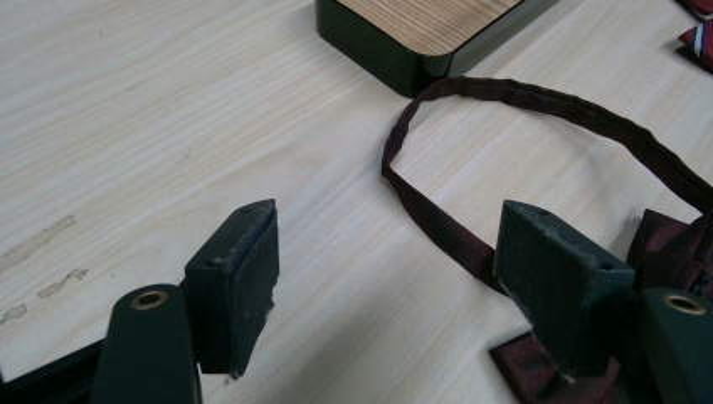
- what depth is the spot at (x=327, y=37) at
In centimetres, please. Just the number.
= 22.4
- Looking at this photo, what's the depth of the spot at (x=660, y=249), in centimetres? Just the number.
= 14.9
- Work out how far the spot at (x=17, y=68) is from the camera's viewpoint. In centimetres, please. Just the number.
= 19.9
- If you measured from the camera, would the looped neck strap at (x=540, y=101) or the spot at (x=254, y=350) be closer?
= spot at (x=254, y=350)
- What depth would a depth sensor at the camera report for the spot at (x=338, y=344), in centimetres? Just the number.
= 14.2
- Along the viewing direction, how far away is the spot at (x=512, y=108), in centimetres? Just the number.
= 21.0
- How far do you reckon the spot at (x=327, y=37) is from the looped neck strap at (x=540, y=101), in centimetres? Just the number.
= 13.1
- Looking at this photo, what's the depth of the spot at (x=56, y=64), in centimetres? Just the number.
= 20.2
